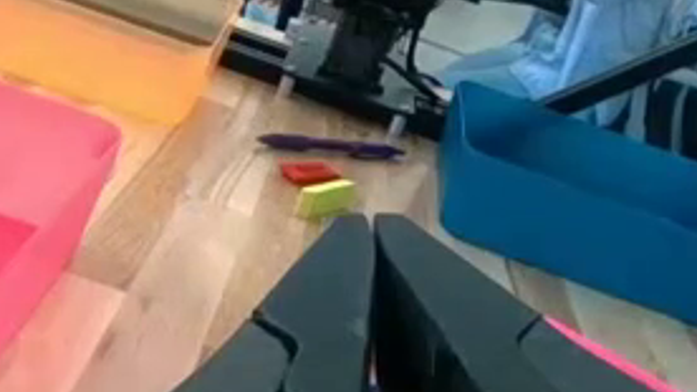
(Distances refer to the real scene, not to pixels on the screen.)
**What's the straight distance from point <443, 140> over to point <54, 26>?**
13.4 inches

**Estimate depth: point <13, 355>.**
13.5 inches

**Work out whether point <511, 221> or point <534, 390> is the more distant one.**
point <511, 221>

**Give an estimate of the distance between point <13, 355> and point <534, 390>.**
12.7 inches

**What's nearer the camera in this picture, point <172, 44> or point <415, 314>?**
point <415, 314>

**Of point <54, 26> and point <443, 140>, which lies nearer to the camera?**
point <54, 26>

